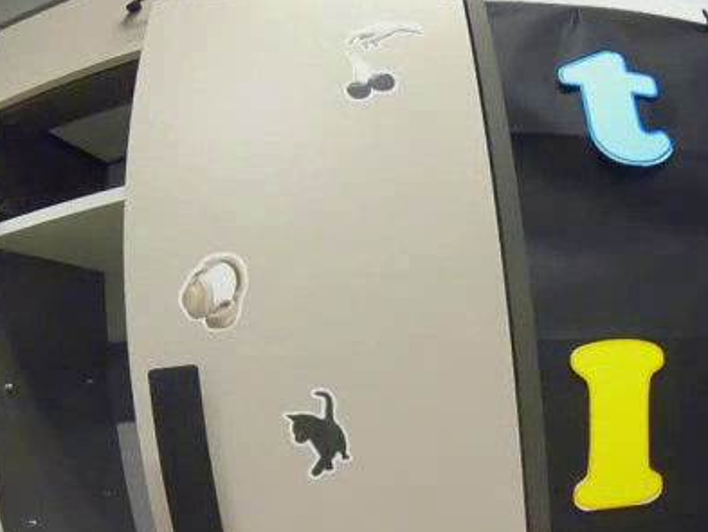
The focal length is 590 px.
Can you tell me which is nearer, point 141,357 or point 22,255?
point 141,357

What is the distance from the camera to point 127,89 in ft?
1.88

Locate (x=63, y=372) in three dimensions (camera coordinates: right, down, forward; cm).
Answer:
(-36.7, 12.7, 64.8)

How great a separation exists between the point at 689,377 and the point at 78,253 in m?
0.98

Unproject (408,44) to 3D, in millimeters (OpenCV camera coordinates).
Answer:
(37, -212, 450)

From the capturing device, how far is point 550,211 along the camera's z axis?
0.95 meters

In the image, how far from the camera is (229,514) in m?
0.36

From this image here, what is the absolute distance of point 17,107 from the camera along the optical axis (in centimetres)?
53.3

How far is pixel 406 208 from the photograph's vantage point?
1.372ft

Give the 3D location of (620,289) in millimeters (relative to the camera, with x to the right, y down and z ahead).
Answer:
(452, 30, 914)

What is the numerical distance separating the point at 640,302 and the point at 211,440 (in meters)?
0.80

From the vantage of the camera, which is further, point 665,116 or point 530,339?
point 665,116

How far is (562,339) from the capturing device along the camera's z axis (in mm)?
903

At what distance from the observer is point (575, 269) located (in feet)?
3.04

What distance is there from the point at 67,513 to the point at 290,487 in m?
0.39

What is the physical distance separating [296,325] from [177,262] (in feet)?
0.32

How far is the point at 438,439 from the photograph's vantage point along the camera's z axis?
15.05 inches

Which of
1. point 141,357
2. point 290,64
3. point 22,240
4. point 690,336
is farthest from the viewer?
point 690,336

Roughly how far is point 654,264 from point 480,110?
0.65 metres

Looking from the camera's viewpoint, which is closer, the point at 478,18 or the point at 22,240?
the point at 478,18

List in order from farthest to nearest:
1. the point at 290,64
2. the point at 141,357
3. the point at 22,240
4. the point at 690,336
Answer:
1. the point at 690,336
2. the point at 22,240
3. the point at 290,64
4. the point at 141,357

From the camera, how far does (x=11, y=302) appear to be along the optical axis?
570mm

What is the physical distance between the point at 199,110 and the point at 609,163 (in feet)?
2.60
